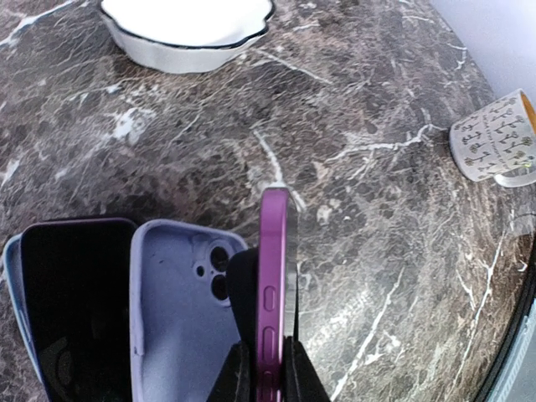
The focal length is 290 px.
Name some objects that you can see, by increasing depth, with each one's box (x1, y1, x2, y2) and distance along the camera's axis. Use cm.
1. black smartphone: [21, 218, 137, 402], 12.4 cm
2. lavender phone case: [130, 219, 246, 402], 14.2 cm
3. white bowl: [100, 0, 275, 74], 16.1 cm

